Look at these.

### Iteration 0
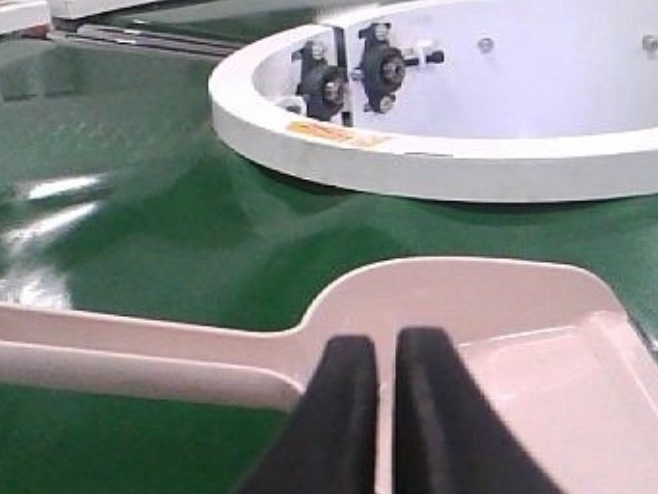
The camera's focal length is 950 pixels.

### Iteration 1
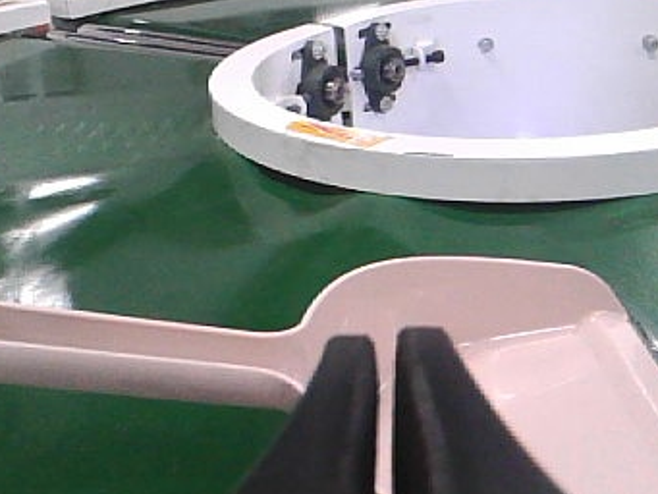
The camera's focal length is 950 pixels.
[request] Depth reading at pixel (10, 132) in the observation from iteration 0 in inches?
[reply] 35.1
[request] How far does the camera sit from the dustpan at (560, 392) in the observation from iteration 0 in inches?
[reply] 16.7
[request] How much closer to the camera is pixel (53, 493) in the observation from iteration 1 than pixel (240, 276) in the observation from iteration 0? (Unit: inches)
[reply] 6.6
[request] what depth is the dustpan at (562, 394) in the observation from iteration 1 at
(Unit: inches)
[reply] 16.7
